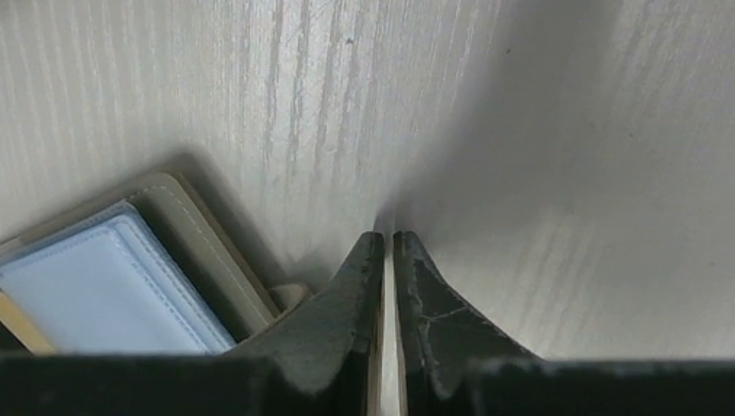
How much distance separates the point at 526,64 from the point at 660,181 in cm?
3.8

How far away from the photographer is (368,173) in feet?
0.474

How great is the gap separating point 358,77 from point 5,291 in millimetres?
124

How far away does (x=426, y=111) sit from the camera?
0.438 feet

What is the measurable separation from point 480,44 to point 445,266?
0.055 m

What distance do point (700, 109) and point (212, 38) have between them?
0.102 m

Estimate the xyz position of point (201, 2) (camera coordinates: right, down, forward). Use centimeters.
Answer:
(-3.5, -4.4, 13.2)

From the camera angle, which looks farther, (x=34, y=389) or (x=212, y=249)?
(x=212, y=249)

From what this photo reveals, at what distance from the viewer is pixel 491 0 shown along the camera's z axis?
119 mm

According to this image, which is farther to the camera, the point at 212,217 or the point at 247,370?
the point at 212,217

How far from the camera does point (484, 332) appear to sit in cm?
8.8

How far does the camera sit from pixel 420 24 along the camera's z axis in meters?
0.124

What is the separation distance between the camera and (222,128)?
0.482 ft

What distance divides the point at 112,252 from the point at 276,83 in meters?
0.067

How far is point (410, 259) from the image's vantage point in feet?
0.398

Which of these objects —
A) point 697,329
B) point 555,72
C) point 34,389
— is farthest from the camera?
point 697,329

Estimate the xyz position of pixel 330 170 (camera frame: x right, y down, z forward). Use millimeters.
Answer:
(-8, -9, 146)

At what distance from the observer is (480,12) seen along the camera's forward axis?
121 millimetres

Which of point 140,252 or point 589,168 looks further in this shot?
point 140,252

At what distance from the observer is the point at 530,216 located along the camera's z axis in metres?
0.141

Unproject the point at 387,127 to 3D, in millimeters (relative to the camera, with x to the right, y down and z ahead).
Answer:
(4, -18, 137)

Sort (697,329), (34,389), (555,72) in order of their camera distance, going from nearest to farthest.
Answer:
1. (34,389)
2. (555,72)
3. (697,329)

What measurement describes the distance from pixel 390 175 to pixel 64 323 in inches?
4.20
